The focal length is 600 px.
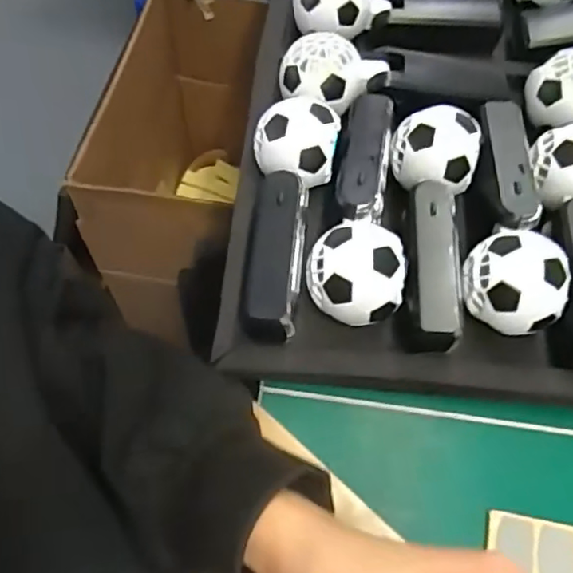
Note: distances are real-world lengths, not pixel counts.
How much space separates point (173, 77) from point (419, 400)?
84.3 centimetres

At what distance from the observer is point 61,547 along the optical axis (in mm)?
241

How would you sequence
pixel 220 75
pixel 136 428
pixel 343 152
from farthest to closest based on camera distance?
pixel 220 75
pixel 343 152
pixel 136 428

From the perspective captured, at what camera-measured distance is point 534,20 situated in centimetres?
51.4

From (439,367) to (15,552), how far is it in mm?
247

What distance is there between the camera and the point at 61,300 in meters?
0.311

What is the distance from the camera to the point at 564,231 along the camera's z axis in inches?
15.29

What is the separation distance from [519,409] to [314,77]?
0.272 meters

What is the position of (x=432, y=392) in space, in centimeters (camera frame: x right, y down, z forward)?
(9.5, 6.9, 38.8)

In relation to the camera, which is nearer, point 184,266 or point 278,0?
point 278,0

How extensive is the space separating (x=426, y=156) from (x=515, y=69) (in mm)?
161

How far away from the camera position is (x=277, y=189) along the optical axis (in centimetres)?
39.2

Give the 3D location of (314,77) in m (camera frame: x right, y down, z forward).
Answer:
(0.020, -0.154, 0.439)

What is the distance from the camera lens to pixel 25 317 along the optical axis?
0.257m

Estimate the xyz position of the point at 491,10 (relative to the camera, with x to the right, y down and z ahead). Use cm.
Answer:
(17.9, -24.1, 52.1)

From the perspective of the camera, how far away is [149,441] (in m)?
0.259

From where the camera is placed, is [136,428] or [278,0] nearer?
[136,428]

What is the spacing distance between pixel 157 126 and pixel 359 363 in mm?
881

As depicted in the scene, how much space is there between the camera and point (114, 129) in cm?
112.8

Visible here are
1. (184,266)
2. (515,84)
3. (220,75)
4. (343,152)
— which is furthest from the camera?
(220,75)

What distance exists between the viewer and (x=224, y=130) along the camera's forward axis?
111.2 centimetres

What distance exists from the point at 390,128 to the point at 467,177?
65 mm

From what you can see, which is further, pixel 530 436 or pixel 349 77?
pixel 349 77
